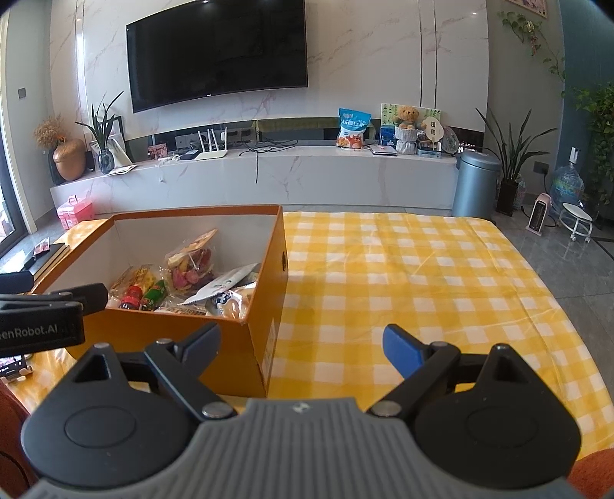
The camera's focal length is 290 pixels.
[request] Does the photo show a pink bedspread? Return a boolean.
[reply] false
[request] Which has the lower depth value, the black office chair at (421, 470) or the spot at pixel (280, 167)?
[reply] I don't see a black office chair.
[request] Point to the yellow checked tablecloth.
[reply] (403, 276)
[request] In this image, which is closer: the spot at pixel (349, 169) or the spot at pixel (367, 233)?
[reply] the spot at pixel (367, 233)
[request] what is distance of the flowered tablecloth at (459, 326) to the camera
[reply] This photo doesn't show any flowered tablecloth.
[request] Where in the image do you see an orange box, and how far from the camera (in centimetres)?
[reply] (246, 347), 22 centimeters
